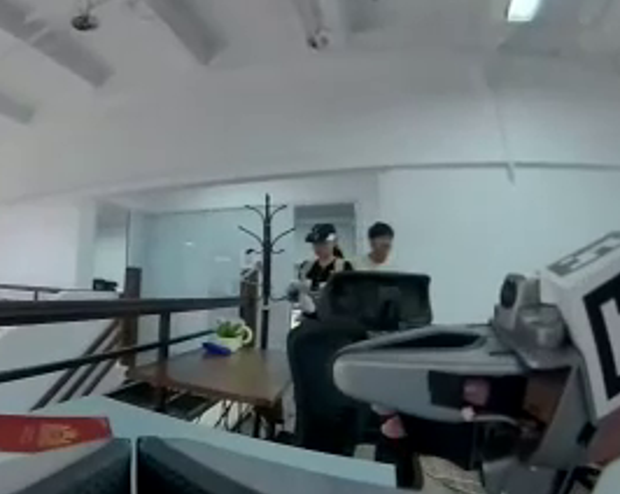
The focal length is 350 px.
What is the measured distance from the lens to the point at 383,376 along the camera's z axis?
0.212m

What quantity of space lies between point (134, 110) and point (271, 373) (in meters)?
4.085

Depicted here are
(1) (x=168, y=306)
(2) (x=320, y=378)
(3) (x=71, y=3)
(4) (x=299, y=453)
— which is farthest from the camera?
(3) (x=71, y=3)

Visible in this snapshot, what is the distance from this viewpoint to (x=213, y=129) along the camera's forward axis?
13.077 feet

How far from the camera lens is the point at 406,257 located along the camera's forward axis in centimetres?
363.5

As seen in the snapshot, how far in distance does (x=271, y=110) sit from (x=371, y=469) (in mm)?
3808

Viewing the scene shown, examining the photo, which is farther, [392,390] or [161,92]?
[161,92]

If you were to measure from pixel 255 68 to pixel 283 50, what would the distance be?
14.98 inches

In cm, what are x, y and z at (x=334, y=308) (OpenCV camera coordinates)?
(8.1, 19.3, 117.0)

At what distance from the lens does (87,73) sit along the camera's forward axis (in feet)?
11.834

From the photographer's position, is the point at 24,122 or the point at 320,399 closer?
the point at 320,399

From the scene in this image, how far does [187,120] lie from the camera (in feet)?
13.233

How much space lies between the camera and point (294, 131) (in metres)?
3.873

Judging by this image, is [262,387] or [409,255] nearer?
[262,387]

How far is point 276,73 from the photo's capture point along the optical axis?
3.958m

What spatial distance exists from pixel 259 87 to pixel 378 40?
1362mm

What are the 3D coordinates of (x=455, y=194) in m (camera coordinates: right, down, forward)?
(1.403, -0.493, 3.635)

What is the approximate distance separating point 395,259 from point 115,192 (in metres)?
3.396

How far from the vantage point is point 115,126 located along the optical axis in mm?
4141

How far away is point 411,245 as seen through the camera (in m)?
3.643

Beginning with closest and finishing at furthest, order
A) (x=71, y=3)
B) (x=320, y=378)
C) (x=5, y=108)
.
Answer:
(x=320, y=378)
(x=71, y=3)
(x=5, y=108)

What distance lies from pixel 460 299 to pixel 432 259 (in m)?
0.442

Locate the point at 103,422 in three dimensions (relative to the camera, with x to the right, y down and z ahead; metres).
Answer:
(-0.371, 0.352, 0.549)
